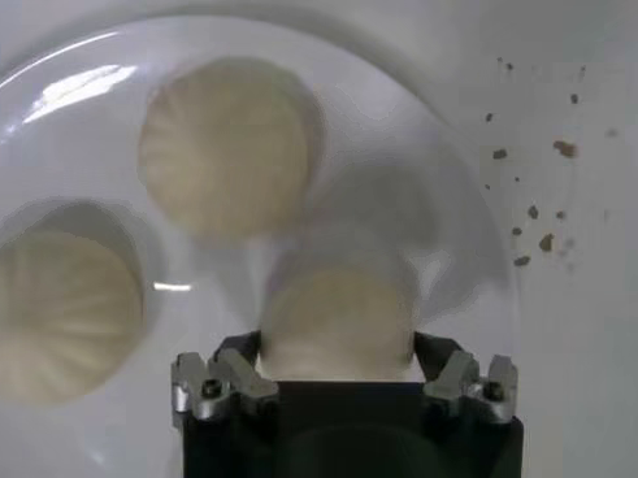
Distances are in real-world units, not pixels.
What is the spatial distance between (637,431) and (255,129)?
302mm

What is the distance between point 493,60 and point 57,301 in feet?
0.846

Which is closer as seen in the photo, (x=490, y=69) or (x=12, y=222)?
(x=12, y=222)

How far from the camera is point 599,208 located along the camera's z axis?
0.837 ft

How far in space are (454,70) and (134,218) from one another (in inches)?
7.60

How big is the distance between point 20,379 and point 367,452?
161 mm

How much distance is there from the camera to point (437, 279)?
241 millimetres

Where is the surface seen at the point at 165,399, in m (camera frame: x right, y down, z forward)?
(-0.085, 0.089, 0.234)

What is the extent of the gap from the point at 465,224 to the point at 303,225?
8.8 centimetres

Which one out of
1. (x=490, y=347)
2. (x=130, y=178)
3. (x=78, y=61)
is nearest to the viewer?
(x=78, y=61)

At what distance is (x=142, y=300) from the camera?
22.6 centimetres

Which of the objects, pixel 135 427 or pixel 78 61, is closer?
pixel 78 61

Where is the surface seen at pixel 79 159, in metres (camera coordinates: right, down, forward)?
(-0.121, -0.040, 0.213)

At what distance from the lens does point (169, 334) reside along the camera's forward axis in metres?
0.232

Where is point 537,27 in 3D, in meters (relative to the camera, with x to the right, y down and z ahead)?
(0.124, -0.120, 0.241)

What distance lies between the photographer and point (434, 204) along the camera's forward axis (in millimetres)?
232

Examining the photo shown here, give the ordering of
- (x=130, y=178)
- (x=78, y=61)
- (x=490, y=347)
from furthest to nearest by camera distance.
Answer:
(x=490, y=347), (x=130, y=178), (x=78, y=61)

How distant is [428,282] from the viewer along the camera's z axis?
24.2 centimetres

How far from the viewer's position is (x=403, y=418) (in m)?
0.146

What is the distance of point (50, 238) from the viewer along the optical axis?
0.204m

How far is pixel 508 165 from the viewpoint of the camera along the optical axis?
247mm

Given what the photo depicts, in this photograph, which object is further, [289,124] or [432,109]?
[432,109]

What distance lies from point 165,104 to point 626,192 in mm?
268
